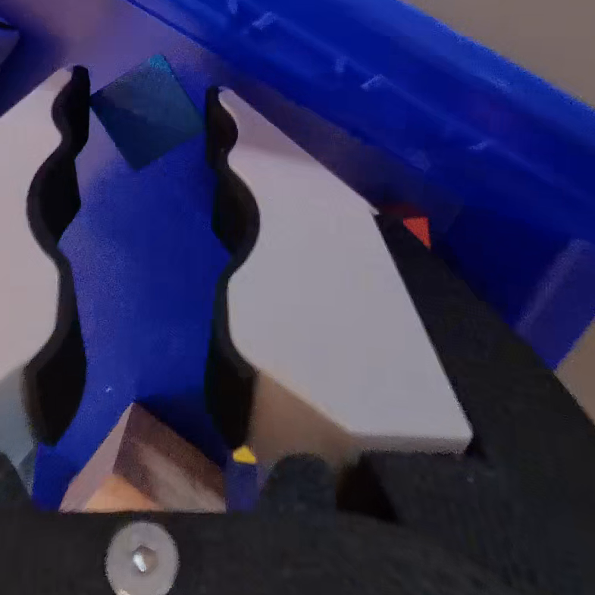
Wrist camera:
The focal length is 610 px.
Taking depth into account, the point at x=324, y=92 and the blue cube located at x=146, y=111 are 1.8 in apart.
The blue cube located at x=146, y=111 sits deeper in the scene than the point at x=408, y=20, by 1.8 in.
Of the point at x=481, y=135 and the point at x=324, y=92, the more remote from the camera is the point at x=324, y=92.
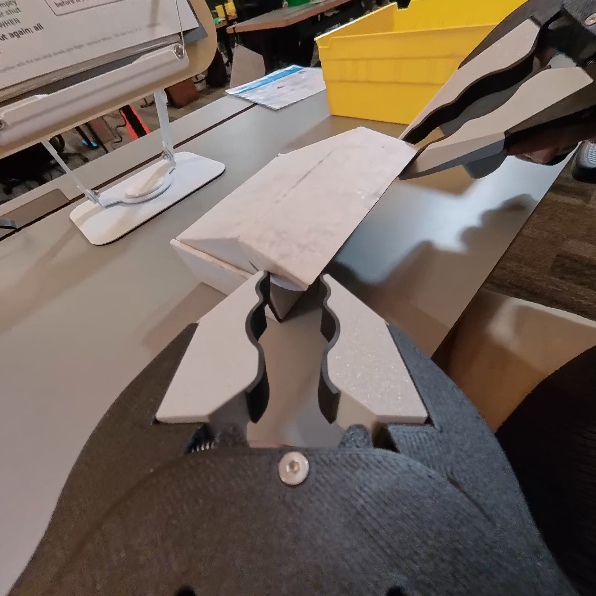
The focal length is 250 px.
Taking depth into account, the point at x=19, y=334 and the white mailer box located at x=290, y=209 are 12.4 in apart.
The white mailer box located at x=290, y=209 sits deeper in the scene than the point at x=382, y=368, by 3.0 in.
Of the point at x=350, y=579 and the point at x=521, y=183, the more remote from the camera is the point at x=521, y=183.
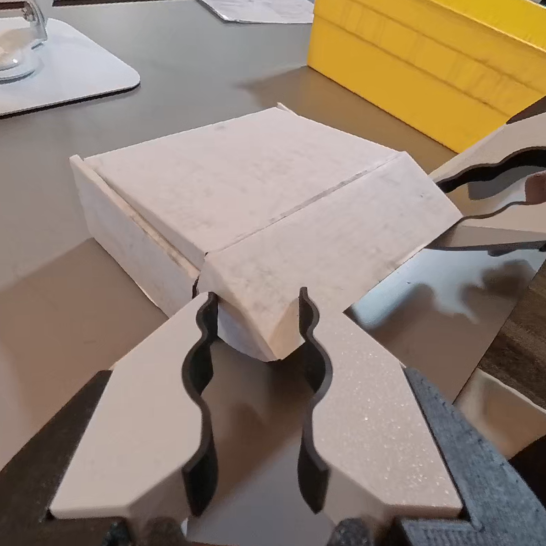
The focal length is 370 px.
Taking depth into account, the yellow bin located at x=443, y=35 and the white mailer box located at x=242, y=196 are 13.1 in apart.
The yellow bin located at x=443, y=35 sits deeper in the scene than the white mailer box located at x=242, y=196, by 8.4 in.
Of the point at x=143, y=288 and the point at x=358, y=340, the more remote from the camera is the point at x=143, y=288.
